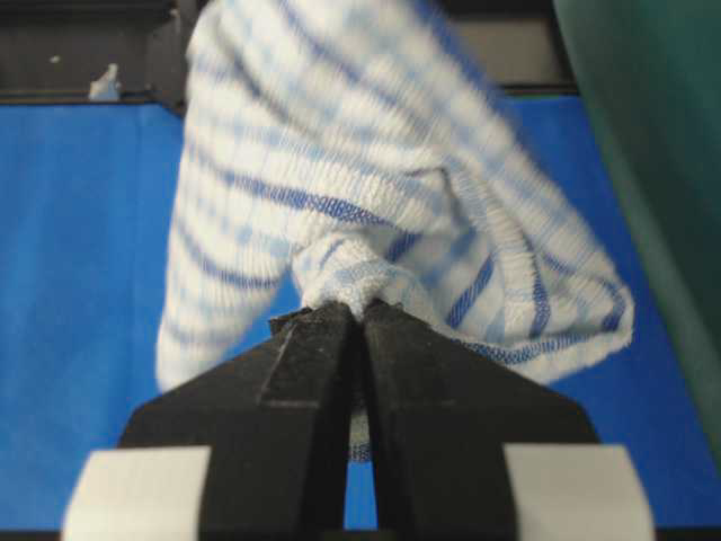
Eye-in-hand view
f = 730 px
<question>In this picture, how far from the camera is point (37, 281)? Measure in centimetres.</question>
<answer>37.1cm</answer>
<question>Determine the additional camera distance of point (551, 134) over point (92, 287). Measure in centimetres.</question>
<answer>6.4cm</answer>
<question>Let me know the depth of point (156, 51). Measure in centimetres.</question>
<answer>41.8cm</answer>
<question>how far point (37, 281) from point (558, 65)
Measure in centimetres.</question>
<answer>32.9cm</answer>
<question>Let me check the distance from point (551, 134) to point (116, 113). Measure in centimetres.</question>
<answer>25.4cm</answer>
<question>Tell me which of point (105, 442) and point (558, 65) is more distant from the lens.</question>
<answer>Point (558, 65)</answer>
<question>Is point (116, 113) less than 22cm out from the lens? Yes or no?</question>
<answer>No</answer>
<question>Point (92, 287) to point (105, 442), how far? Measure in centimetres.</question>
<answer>7.9cm</answer>
